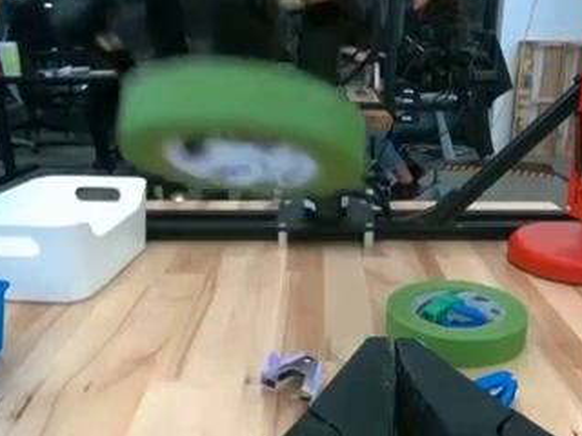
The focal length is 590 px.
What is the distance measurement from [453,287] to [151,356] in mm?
279

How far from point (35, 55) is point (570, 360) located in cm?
416.8

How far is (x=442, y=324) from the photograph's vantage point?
48.9 centimetres

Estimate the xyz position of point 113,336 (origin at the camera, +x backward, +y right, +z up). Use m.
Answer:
(-0.516, -0.152, -0.104)

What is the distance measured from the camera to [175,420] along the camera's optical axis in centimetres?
39.7

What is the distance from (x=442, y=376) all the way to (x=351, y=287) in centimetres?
52.3

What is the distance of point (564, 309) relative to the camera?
54.2 centimetres

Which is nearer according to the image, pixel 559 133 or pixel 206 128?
pixel 206 128

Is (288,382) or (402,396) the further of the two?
(288,382)

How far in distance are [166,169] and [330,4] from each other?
0.12m

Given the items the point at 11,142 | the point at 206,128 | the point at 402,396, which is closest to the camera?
the point at 402,396

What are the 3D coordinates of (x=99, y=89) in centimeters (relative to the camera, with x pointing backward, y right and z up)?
(-395.7, -121.9, 81.6)

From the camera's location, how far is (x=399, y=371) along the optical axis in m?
0.09

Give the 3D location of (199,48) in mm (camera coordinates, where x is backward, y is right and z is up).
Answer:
(-325, -48, 90)

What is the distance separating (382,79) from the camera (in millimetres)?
2401

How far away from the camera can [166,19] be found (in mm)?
332

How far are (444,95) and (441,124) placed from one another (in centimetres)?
23.9

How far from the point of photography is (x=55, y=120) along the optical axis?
4.32 metres

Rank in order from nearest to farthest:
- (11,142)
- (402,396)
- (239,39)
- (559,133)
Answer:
(402,396)
(239,39)
(559,133)
(11,142)

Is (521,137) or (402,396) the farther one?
(521,137)

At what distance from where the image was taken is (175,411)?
40.9cm

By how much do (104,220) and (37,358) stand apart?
0.907ft

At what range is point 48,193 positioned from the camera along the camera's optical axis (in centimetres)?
73.7
